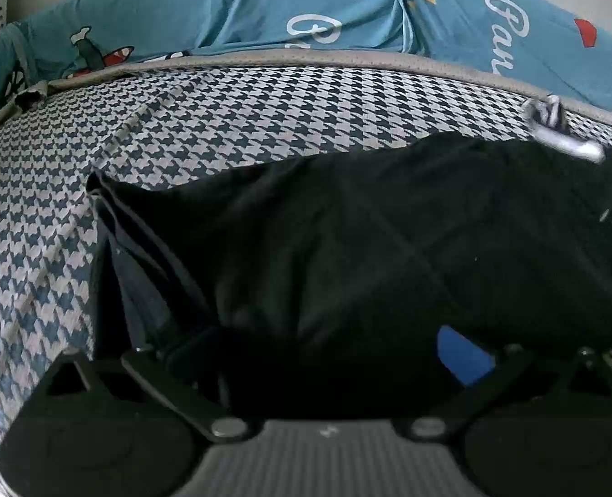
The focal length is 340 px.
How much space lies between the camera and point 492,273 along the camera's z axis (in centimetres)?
17.4

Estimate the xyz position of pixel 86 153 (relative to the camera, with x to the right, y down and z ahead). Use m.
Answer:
(-0.225, -0.095, 0.283)

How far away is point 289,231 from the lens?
0.20 m

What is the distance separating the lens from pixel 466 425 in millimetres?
59

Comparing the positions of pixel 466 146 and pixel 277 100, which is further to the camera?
pixel 277 100

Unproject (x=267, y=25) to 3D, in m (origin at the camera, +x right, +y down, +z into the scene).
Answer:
(-0.061, -0.321, 0.410)

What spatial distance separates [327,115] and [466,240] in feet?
0.61

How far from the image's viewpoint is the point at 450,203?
0.21 m

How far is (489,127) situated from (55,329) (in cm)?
41.3

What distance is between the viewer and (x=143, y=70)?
403mm

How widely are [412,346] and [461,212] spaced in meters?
0.10

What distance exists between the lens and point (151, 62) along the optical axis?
41.1cm

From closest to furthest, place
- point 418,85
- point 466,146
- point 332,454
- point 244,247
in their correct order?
point 332,454
point 244,247
point 466,146
point 418,85

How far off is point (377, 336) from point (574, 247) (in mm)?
165

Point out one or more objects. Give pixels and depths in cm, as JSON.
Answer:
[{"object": "black garment", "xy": [365, 243], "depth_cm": 19.1}, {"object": "teal printed bumper cushion", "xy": [320, 8], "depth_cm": 39.1}]

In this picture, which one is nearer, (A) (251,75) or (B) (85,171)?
(B) (85,171)

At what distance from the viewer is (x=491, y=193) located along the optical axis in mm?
216

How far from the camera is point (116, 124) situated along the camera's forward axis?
31.5 cm
